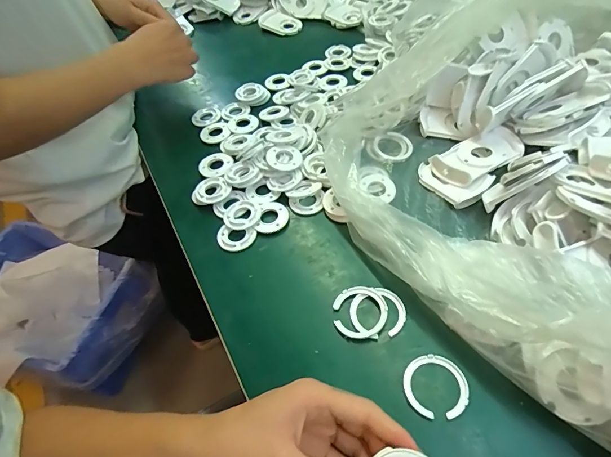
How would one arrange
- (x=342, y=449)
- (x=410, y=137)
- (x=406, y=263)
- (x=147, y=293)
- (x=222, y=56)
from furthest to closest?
(x=147, y=293) > (x=222, y=56) > (x=410, y=137) > (x=406, y=263) > (x=342, y=449)

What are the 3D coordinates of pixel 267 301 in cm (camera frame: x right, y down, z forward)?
(-3.9, 7.4, 38.1)

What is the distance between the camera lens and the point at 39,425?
31.8cm

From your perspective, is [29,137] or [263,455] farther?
[29,137]

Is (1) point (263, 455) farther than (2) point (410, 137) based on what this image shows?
No

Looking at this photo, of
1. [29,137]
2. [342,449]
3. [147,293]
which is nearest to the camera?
[342,449]

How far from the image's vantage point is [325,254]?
0.41 m

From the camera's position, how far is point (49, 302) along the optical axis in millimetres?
1124

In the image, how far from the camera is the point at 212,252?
42.2cm

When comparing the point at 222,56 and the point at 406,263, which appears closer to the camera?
the point at 406,263

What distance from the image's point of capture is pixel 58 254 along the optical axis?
1.22 m

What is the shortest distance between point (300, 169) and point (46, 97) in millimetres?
275

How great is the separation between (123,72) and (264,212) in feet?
0.74

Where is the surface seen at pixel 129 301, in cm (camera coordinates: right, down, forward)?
(-54.1, 22.6, 115.8)

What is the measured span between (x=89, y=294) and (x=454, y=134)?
3.869 ft

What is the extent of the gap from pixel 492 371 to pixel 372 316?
0.11 meters

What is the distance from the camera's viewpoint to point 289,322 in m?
0.36

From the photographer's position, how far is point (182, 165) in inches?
20.96

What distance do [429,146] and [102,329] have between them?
40.00 inches

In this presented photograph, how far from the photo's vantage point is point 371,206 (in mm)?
388

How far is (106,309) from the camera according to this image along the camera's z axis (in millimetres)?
1076

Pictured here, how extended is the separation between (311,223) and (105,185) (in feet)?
1.00

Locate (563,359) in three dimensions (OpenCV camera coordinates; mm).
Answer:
(196, 100, 285)
